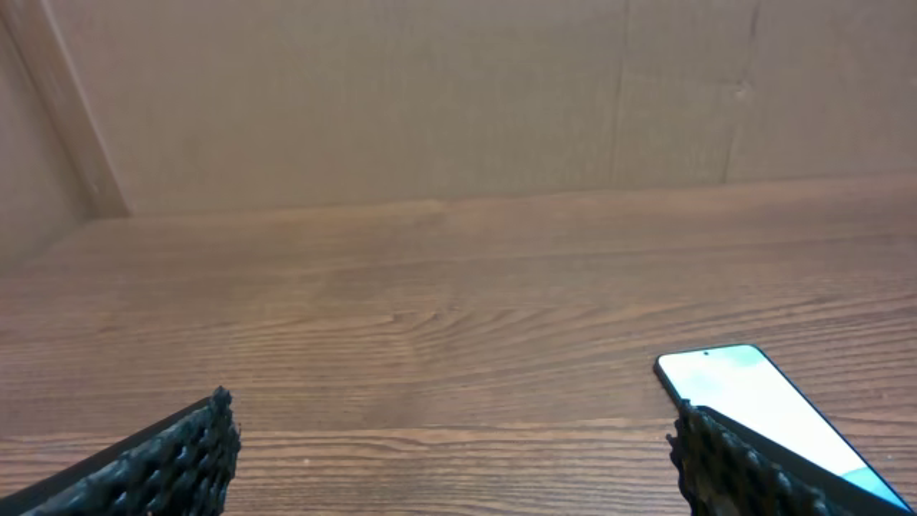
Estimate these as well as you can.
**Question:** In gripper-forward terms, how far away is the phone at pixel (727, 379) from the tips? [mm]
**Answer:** approx. 171 mm

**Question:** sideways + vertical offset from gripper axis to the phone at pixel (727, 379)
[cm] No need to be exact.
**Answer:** 18 cm to the right, then 14 cm down

